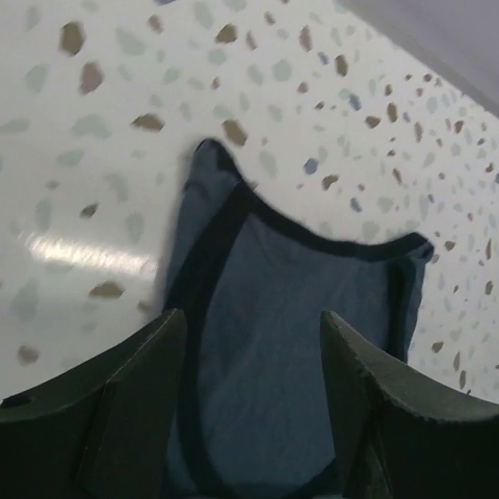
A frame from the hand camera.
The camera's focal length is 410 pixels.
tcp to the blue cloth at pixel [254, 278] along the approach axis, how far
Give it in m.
0.099 meters
